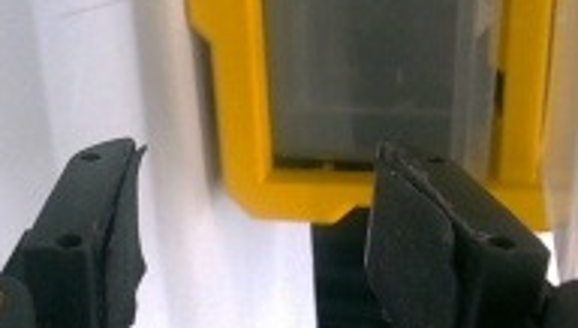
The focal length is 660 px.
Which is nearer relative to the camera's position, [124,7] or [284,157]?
[124,7]

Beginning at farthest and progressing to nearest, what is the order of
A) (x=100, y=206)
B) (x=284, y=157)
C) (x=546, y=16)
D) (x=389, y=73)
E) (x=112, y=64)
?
1. (x=284, y=157)
2. (x=389, y=73)
3. (x=546, y=16)
4. (x=112, y=64)
5. (x=100, y=206)

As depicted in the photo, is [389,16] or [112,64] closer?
[112,64]

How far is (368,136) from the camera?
0.818 ft

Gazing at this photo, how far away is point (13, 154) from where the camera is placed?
13.9 centimetres

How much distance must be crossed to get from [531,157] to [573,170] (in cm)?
1.3

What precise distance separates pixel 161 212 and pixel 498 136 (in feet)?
0.392

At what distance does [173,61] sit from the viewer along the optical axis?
0.224 m

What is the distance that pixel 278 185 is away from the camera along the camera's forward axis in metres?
0.250

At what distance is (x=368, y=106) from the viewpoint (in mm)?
246

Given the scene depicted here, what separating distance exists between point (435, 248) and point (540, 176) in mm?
164

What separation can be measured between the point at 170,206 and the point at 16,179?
0.291 ft

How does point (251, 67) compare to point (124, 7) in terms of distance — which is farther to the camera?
point (251, 67)

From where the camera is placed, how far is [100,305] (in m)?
0.074

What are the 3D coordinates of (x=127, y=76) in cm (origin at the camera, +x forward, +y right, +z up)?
(19.3, -4.9, 2.6)

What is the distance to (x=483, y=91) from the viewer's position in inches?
9.00

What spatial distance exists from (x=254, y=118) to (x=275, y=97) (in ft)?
0.050

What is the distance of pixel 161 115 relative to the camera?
0.710 feet

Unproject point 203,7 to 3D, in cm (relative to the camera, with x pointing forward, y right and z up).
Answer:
(23.2, -3.1, 5.6)

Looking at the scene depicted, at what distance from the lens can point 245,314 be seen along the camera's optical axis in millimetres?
321

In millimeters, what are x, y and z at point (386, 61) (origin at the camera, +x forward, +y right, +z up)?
(238, 34, 36)

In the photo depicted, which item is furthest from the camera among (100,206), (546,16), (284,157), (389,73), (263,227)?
(263,227)

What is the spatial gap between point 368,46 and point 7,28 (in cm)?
13.6
